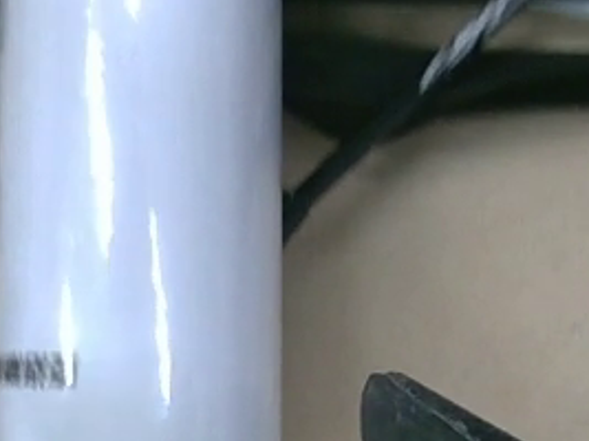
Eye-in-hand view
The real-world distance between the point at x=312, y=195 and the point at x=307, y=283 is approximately 32 mm.
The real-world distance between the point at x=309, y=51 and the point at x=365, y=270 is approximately 61 mm.
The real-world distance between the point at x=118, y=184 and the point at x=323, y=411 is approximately 114 mm.
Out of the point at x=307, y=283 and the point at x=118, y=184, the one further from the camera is the point at x=307, y=283.
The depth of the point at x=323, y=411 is 270 mm.
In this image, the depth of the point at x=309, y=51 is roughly 265 mm.
